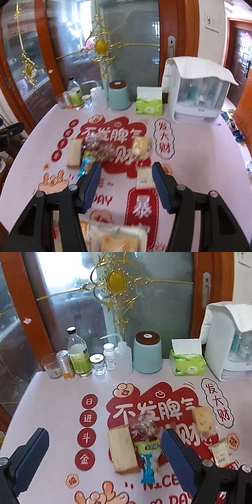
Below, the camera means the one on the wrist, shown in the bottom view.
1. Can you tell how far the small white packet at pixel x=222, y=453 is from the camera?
Around 11 inches
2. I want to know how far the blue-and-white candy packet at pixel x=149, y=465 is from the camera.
Around 12 inches
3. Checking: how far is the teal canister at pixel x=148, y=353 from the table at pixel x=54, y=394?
Around 15 inches
